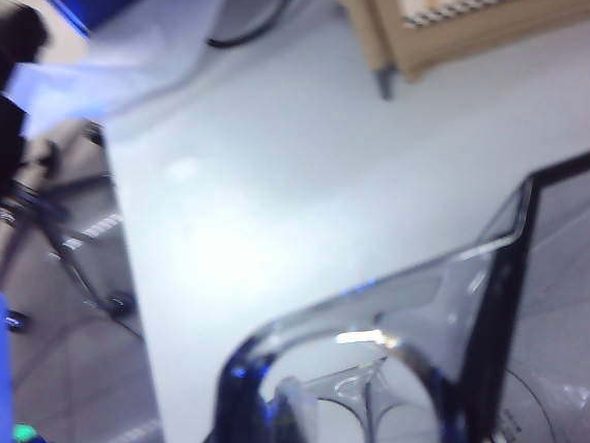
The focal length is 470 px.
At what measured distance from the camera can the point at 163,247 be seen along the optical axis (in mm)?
272

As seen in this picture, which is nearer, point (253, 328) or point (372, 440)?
point (372, 440)

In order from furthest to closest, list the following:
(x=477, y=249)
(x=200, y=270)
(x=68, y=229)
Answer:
(x=68, y=229) > (x=200, y=270) > (x=477, y=249)

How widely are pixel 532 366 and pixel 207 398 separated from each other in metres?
0.14

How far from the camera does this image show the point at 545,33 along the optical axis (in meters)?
0.23

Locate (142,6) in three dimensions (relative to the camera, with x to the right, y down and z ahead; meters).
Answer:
(-0.121, -0.171, 0.378)

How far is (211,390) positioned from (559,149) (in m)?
0.19

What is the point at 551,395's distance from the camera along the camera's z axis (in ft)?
0.54

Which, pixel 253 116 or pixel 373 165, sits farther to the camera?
pixel 253 116

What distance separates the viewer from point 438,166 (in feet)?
0.74

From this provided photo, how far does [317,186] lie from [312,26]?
0.12 m

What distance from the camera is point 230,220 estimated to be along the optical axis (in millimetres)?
260

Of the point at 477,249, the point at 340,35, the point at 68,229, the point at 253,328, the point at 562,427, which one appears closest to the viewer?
the point at 562,427

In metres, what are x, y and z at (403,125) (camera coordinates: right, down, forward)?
(0.056, -0.050, 0.242)

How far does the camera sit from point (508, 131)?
21.8cm

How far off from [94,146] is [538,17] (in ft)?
4.03

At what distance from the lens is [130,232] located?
289mm

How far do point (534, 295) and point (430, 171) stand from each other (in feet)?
0.24

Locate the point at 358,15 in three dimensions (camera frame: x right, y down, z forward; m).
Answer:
(0.030, -0.098, 0.223)

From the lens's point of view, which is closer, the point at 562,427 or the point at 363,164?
the point at 562,427

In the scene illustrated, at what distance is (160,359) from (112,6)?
0.29m

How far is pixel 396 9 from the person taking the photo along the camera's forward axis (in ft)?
0.73

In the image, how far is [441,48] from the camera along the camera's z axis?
234 mm
